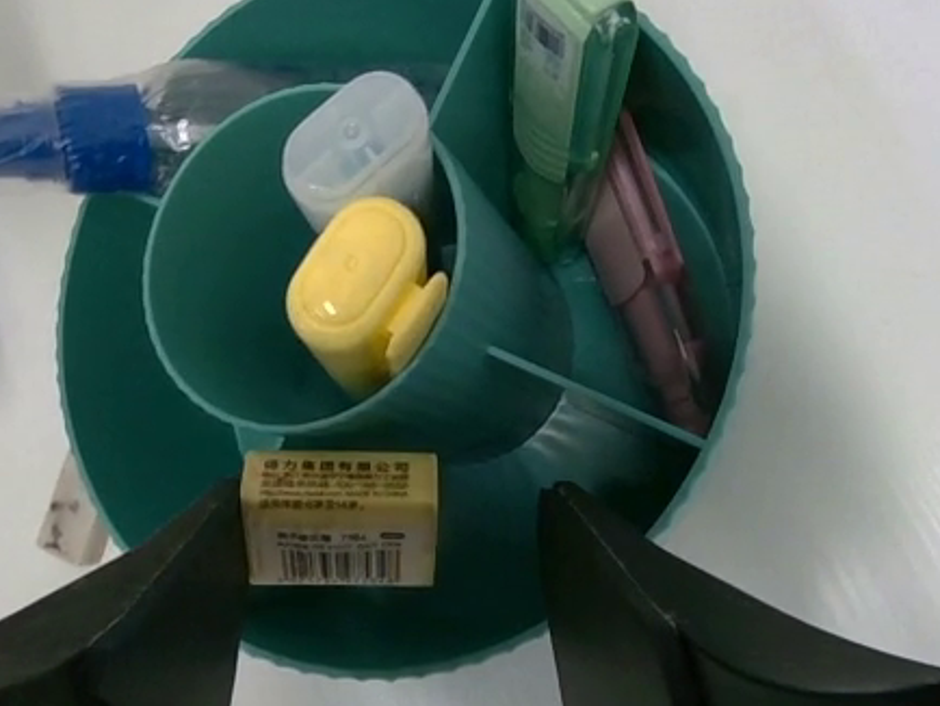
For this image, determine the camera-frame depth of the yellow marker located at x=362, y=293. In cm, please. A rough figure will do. Approximately 12 cm.
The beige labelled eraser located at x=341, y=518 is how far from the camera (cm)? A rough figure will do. Approximately 14 cm.
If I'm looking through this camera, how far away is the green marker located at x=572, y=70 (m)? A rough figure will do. Approximately 0.16 m.
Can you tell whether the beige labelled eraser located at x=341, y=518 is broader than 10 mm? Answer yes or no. Yes.
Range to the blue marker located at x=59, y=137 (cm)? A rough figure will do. Approximately 17 cm.
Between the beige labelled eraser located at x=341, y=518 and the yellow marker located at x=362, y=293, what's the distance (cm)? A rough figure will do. Approximately 4 cm.
